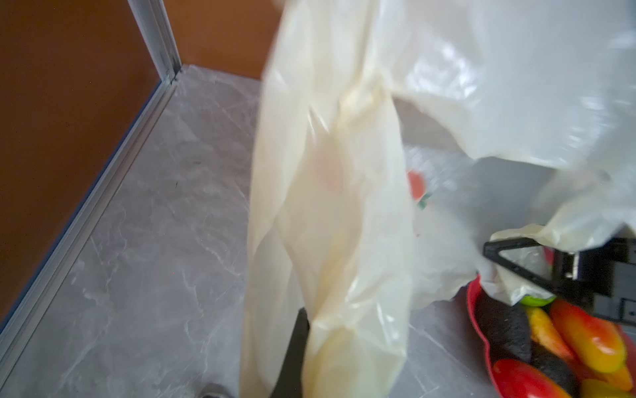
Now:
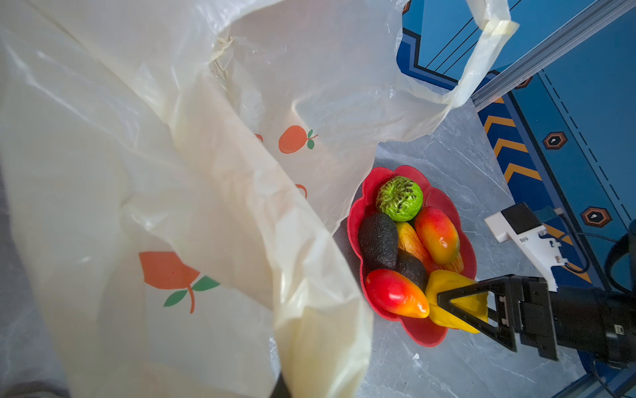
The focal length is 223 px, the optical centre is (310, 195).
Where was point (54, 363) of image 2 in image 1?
[231, 373]
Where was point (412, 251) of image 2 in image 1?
[549, 345]
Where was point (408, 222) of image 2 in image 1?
[542, 308]
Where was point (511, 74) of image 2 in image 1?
out of view
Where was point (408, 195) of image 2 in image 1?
hidden
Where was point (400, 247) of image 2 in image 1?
[533, 338]
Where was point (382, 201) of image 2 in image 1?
hidden
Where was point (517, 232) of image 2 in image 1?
moved
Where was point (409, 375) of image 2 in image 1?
out of view
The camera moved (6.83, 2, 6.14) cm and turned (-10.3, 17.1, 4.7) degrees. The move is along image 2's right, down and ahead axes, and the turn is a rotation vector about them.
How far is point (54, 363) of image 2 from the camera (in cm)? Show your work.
Match in image 1: (231, 373)
Lens distortion: small, but non-square pixels can throw off triangulation
Depth by eye ≈ 19.5 cm
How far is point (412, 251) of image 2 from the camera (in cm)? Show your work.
Match in image 1: (549, 345)
Lens distortion: small, but non-square pixels can throw off triangulation
Depth by eye ≈ 35.0 cm
